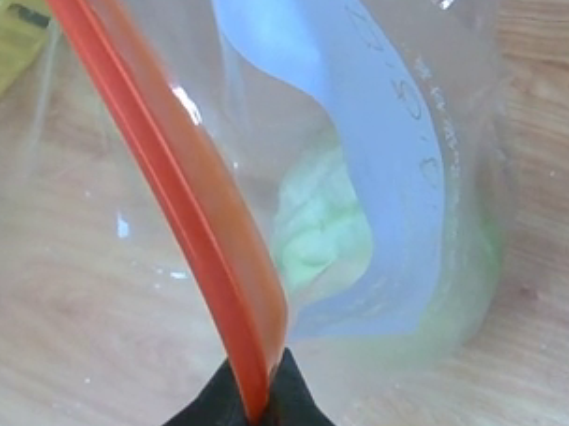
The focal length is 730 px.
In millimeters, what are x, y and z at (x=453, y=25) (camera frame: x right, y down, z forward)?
(80, -88, 350)

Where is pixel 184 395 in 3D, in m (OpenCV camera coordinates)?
(-0.053, 0.096, 0.377)

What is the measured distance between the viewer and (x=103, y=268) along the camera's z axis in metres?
0.395

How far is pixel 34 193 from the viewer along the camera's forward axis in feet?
1.348

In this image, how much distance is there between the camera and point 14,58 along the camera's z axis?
1.310 ft

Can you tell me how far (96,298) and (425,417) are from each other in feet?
0.609

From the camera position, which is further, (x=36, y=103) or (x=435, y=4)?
(x=36, y=103)

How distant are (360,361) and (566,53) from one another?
174 millimetres

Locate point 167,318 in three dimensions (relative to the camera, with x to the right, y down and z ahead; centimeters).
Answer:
(-6.2, 5.6, 38.3)

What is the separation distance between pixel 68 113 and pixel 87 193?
0.152ft

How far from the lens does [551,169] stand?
337mm

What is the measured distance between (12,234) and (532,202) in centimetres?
28.0

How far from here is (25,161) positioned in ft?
1.358

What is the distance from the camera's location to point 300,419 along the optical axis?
10.0 cm

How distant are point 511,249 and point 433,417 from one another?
0.088 meters

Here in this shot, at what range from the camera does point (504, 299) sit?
0.338m

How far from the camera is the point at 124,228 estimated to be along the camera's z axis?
394mm

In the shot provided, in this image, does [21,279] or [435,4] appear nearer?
[435,4]

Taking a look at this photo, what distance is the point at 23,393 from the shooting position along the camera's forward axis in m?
0.403

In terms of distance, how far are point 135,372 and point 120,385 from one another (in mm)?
12
